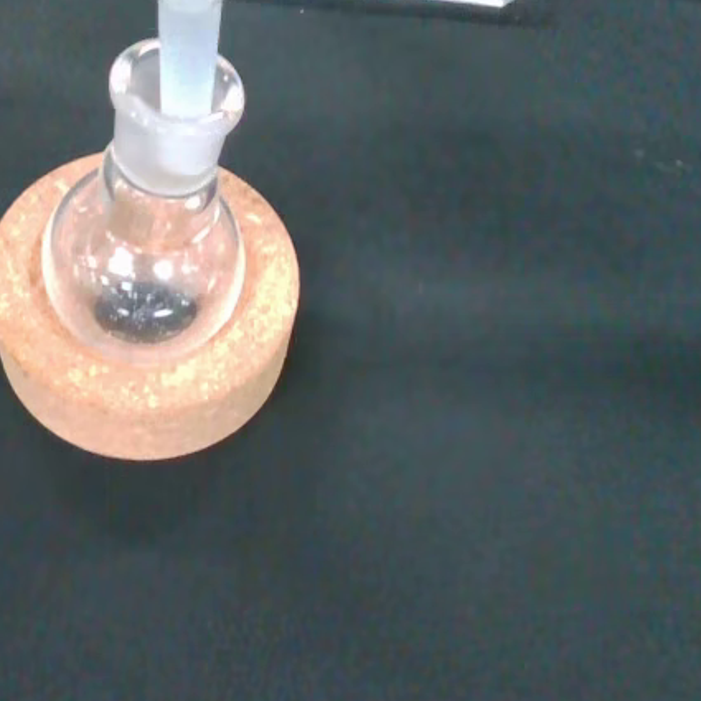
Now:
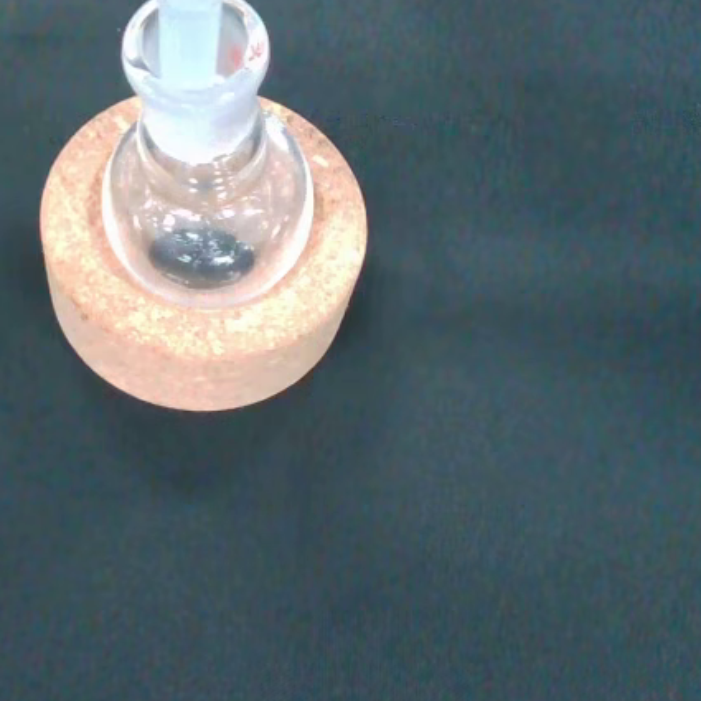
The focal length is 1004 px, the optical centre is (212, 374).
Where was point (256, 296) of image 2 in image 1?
[192, 350]
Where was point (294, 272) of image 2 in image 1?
[228, 327]
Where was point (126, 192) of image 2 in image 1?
[67, 250]
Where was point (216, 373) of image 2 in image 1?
[154, 425]
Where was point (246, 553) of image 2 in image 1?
[188, 598]
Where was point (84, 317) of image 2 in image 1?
[25, 374]
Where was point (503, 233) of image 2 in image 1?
[439, 280]
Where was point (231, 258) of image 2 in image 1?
[170, 311]
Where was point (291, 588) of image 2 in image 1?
[232, 631]
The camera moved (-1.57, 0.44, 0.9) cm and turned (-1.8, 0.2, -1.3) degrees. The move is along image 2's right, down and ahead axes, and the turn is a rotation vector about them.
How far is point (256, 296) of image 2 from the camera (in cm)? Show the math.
Match in image 1: (192, 350)
Lens distortion: small
Corrected for the turn = (192, 350) rotated by (1.8, -0.2, 1.3) degrees = (189, 318)
Shift in x = 189 - 256 = -67 px
Pixels from centre = 189 - 212 = -23 px
Depth = (focal length × move right - pixels from centre × move ahead) / shift = (1004 × (-1.57) - (-23) × 0.9) / (-67) = (-1576.28 - (-20.7)) / (-67) = -1555.58 / (-67) = 23.2 cm
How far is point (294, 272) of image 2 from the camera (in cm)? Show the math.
Match in image 1: (228, 327)
Lens distortion: small
Corrected for the turn = (228, 327) rotated by (1.8, -0.2, 1.3) degrees = (226, 296)
Shift in x = 226 - 294 = -68 px
Pixels from centre = 226 - 212 = 14 px
Depth = (focal length × move right - pixels from centre × move ahead) / shift = (1004 × (-1.57) - 14 × 0.9) / (-68) = (-1576.28 - 12.6) / (-68) = -1588.88 / (-68) = 23.4 cm
